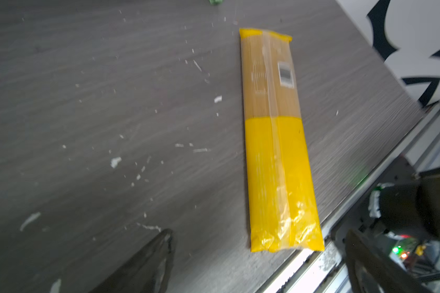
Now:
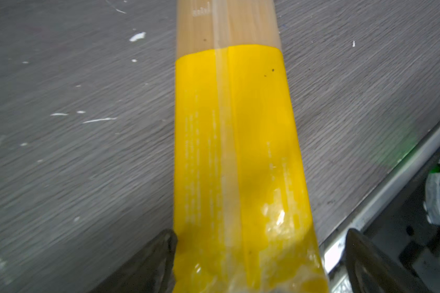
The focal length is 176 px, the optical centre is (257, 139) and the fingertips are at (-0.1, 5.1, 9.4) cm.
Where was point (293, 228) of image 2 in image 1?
[310, 214]
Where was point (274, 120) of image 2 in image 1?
[300, 159]
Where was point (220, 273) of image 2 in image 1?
[276, 235]
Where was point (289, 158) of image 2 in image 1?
[307, 179]
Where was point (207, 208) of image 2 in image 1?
[270, 202]
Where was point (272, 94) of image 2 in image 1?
[299, 145]
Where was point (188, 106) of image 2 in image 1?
[256, 148]
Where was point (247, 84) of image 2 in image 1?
[287, 139]
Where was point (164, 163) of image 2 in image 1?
[238, 177]
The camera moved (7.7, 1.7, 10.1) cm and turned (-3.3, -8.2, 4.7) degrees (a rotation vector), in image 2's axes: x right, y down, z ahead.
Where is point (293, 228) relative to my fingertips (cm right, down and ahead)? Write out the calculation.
Same point in image 1: (310, 214)
Lens distortion: small
Without the rotation = (310, 214) rotated by (3.3, 8.2, -4.7) degrees = (343, 200)
Shift in x = 343 − 293 = 50 px
Pixels from centre = 343 − 257 = 86 px
Depth = (focal length × move right − pixels from centre × move ahead) ÷ shift = (176 × 7.7 − 86 × 10.1) ÷ 50 = (1355.2 − 868.6) ÷ 50 = 486.6 ÷ 50 = 9.7 cm
Right of the camera ≈ 2.0 cm
Down from the camera ≈ 4.6 cm
Offset = (right, down, depth) − fingertips = (2.0, 4.6, 9.7) − (-0.1, 5.1, 9.4) = (2.1, -0.5, 0.3) cm
If I closed now, would that point be between the fingertips? maybe
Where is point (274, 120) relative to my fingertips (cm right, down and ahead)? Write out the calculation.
Same point in image 1: (300, 159)
Lens distortion: small
Without the rotation = (300, 159) rotated by (3.3, 8.2, -4.7) degrees = (329, 145)
Shift in x = 329 − 274 = 55 px
Pixels from centre = 329 − 257 = 72 px
Depth = (focal length × move right − pixels from centre × move ahead) ÷ shift = (176 × 7.7 − 72 × 10.1) ÷ 55 = (1355.2 − 727.2) ÷ 55 = 628 ÷ 55 = 11.4 cm
Right of the camera = (x − centre x) × depth ÷ focal length = (274 − 257) × 11.4 ÷ 176 = 1.1 cm
Down from the camera = (y − centre y) × depth ÷ focal length = (120 − 139) × 11.4 ÷ 176 = -1.2 cm
Offset = (right, down, depth) − fingertips = (1.1, -1.2, 11.4) − (-0.1, 5.1, 9.4) = (1.2, -6.3, 2.0) cm
If I closed now, would that point be between the fingertips? no
